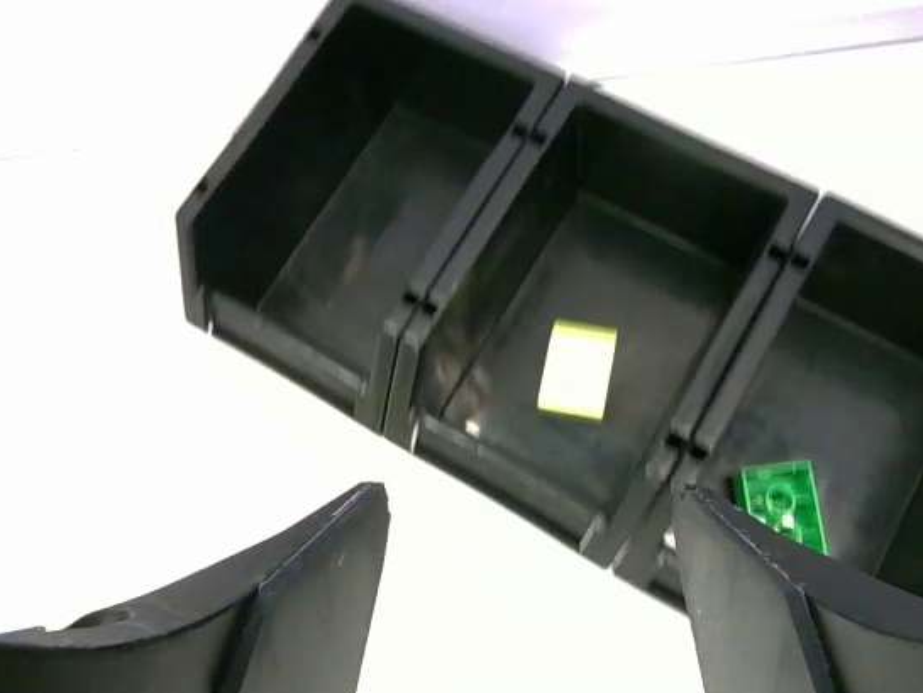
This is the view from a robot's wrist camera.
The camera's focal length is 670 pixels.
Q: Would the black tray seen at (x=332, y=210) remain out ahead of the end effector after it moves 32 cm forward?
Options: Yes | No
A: No
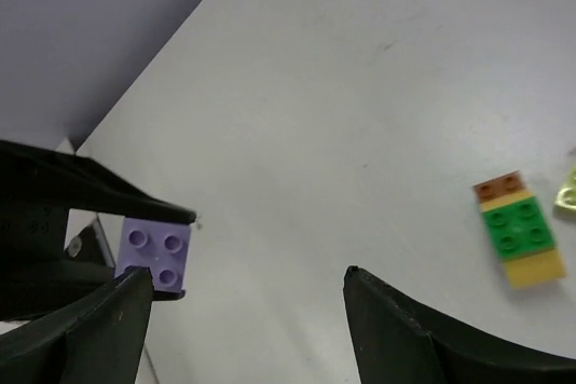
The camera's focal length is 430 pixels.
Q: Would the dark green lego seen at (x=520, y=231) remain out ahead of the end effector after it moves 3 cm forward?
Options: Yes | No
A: Yes
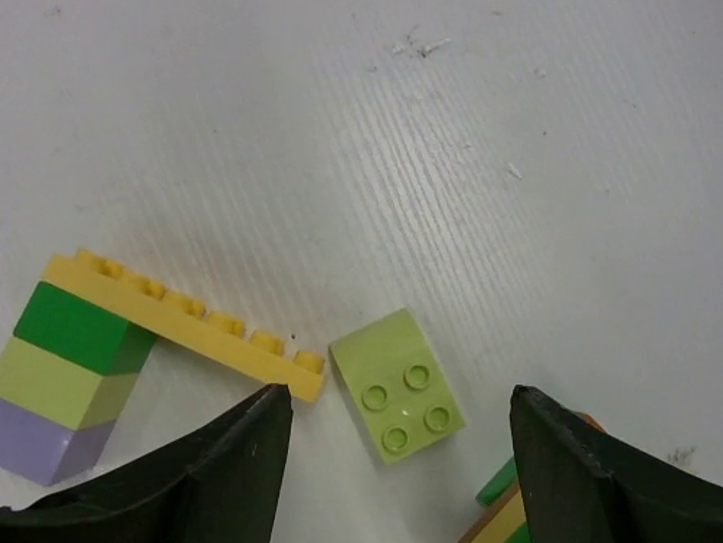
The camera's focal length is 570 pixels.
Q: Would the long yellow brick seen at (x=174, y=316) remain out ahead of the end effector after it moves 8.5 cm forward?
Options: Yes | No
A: No
